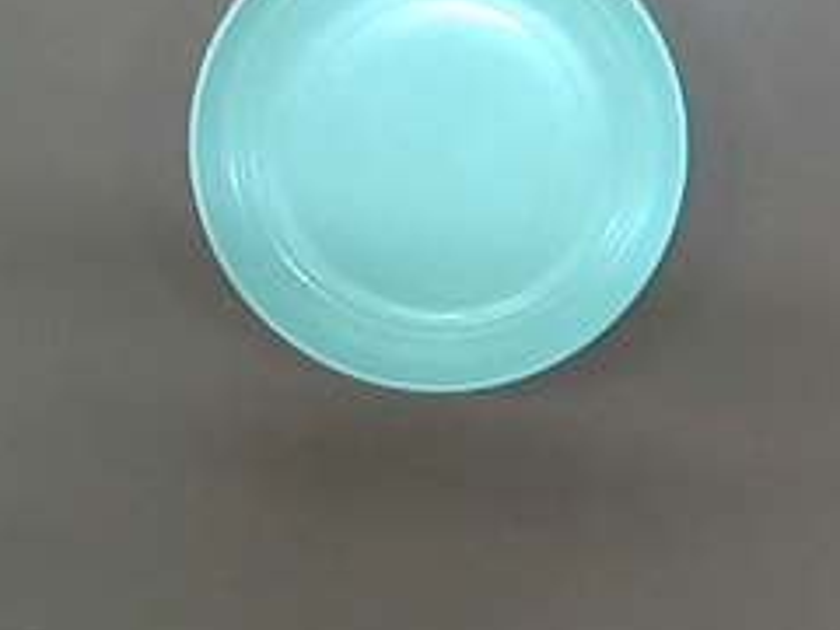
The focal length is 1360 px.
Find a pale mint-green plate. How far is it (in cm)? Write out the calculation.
Pixel: (439, 106)
Edges: (190, 145), (684, 145)
Span in the image = 684 - 190 = 494 px
Actual span: about 19.7 cm
Distance = focal length * actual span / span in the image = 1360 * 19.7 / 494 = 54.2 cm
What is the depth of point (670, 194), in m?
0.548
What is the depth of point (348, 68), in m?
0.555
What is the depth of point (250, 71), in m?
0.547
